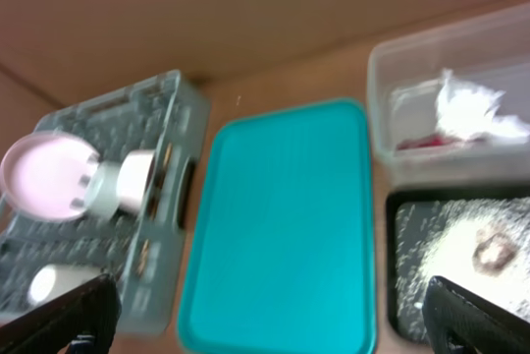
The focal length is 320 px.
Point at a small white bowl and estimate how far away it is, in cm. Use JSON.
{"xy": [133, 176], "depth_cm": 53.6}
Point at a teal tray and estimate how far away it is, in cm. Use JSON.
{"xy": [278, 298], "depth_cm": 46.2}
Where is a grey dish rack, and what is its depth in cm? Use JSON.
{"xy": [149, 116], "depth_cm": 73.5}
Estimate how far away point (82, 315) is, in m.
0.078
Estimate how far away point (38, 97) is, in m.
0.940
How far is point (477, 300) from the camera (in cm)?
7.5
